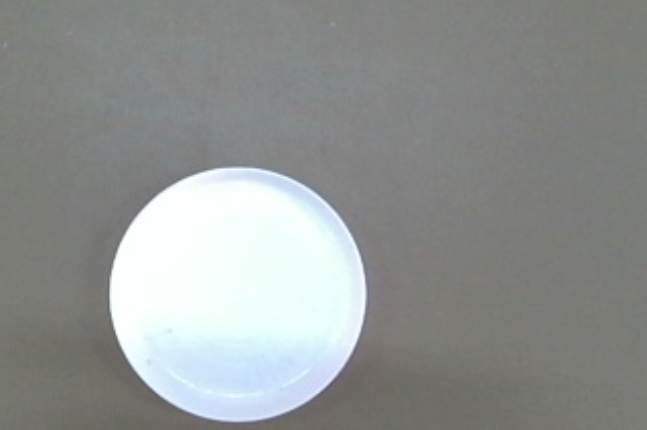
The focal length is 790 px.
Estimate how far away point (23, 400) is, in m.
0.590
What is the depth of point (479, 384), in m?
0.586
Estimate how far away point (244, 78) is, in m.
0.574
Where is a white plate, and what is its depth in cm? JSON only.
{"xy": [238, 282], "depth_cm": 57.6}
